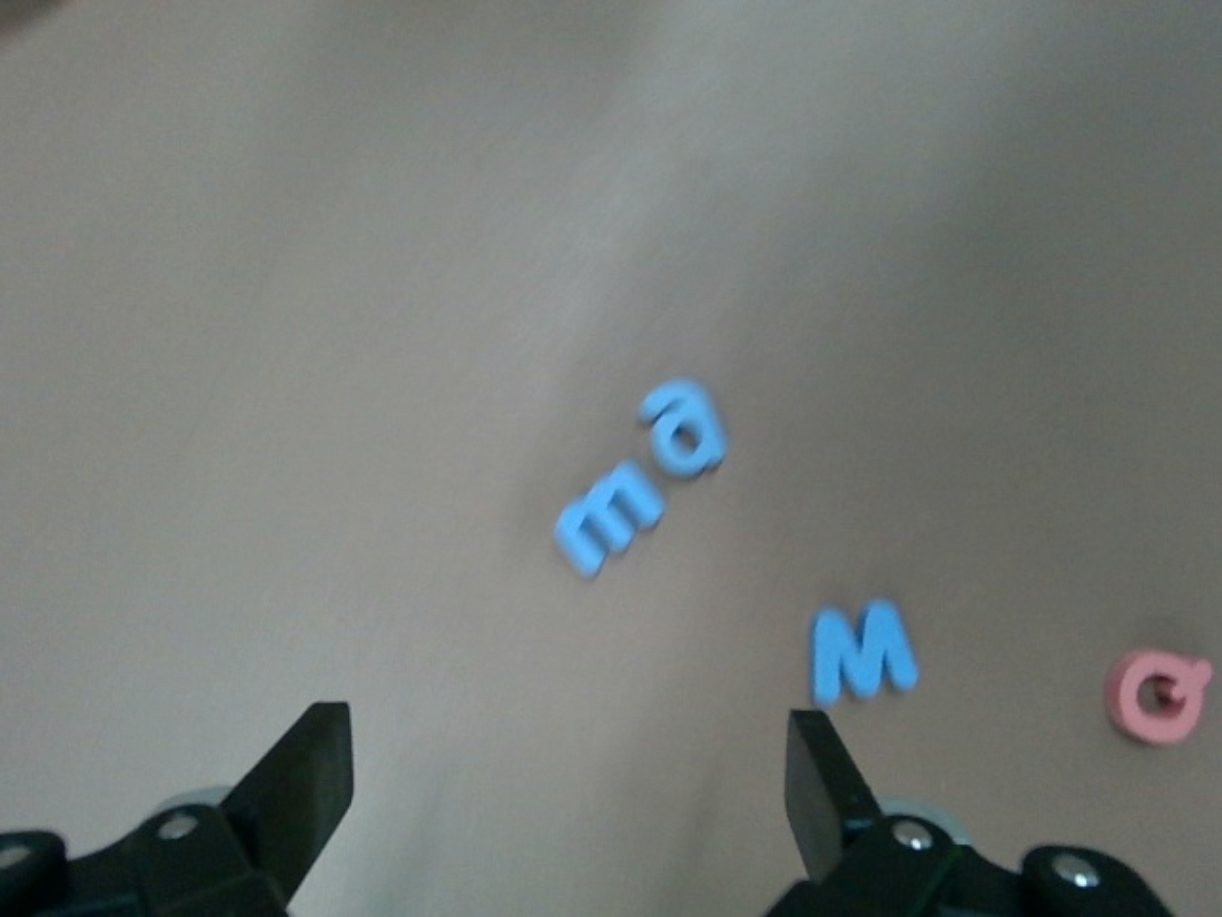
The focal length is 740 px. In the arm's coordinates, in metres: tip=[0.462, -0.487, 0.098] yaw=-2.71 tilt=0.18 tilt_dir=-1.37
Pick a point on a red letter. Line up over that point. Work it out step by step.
Red letter: at (1158, 692)
Spot straight below the gripper: (578, 663)
Error right in the image ≈ 0.219 m
Error up in the image ≈ -0.017 m
Image right, in the arm's axes = (cos(yaw), sin(yaw)) = (cos(-2.71), sin(-2.71)) = (-0.908, -0.418)
Image up, in the arm's axes = (-sin(yaw), cos(yaw)) = (0.418, -0.908)
Move = error right · image right + error up · image up = 0.219 · (-0.908, -0.418) + (-0.017) · (0.418, -0.908) = (-0.206, -0.076) m
Goal = tip + move = (0.462, -0.487) + (-0.206, -0.076) = (0.256, -0.563) m
Distance to move = √((-0.206)² + (-0.076)²) = 0.220 m
Already lined up (within 0.02 m)? 0.220 ≥ 0.02, so no
